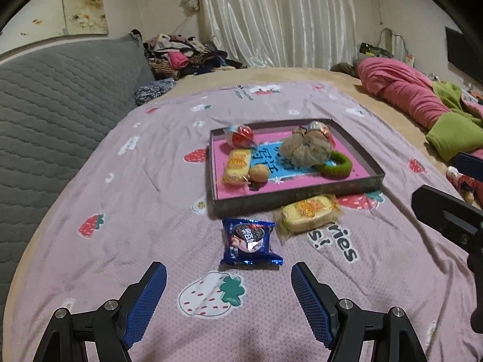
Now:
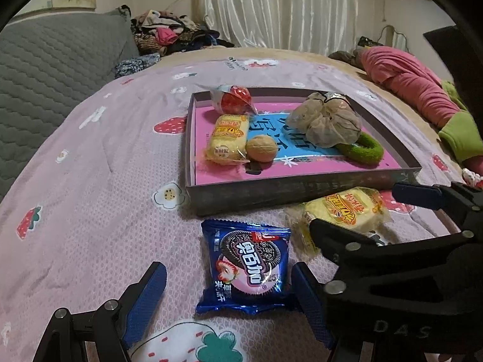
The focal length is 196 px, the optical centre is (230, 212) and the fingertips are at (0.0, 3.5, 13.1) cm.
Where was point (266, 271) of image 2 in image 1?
[256, 241]
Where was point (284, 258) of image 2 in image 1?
[267, 235]
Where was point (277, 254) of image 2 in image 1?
[263, 233]
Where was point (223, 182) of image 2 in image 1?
[234, 197]
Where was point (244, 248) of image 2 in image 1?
[245, 231]
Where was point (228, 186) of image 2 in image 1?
[237, 199]
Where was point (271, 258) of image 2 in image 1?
[259, 235]
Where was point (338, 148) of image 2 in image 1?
[315, 167]
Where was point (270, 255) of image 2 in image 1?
[259, 234]
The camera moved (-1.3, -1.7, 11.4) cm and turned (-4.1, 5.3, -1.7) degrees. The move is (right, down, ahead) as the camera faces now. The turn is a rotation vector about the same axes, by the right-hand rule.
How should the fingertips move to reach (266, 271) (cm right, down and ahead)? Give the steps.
Same point in image 1: (256, 241)
Lens distortion: small
Corrected for the turn = (256, 241) rotated by (4.1, -5.3, 1.7) degrees = (237, 227)
Parallax in y = 227 - 271 = -44 px
Pixels from centre = 227 - 212 = 15 px
Depth = (focal length * move down - pixels from centre * move ahead) / parallax = (196 * (-1.7) - 15 * 11.4) / (-44) = (-333.2 - 171) / (-44) = -504.2 / (-44) = 11.5 cm
Right of the camera ~ 2.2 cm
Down from the camera ~ 3.6 cm
Offset = (right, down, depth) - fingertips = (2.2, 3.6, 11.5) - (0.0, 3.5, 13.1) = (2.2, 0.1, -1.6) cm
If I closed now, would that point be between the fingertips? maybe
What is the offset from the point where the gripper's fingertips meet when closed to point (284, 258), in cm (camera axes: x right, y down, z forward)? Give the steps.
Same point in image 1: (267, 235)
Lens distortion: small
Corrected for the turn = (267, 235) rotated by (4.1, -5.3, 1.7) degrees = (248, 221)
Parallax in y = 221 - 258 = -37 px
Pixels from centre = 221 - 212 = 9 px
Depth = (focal length * move down - pixels from centre * move ahead) / parallax = (196 * (-1.7) - 9 * 11.4) / (-37) = (-333.2 - 102.6) / (-37) = -435.8 / (-37) = 11.8 cm
Right of the camera ~ 3.4 cm
Down from the camera ~ 2.9 cm
Offset = (right, down, depth) - fingertips = (3.4, 2.9, 11.8) - (0.0, 3.5, 13.1) = (3.4, -0.6, -1.3) cm
If I closed now, would that point be between the fingertips? maybe
